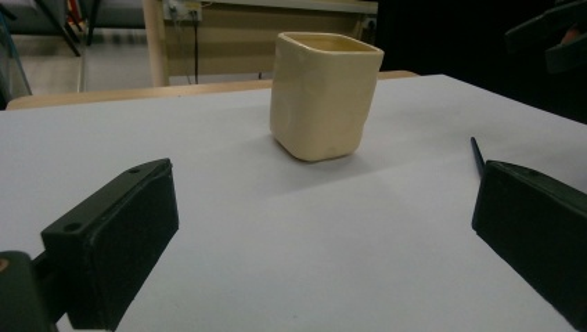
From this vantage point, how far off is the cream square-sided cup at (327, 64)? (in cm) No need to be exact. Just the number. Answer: 25
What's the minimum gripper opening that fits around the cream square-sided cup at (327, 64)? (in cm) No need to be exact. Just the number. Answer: 10
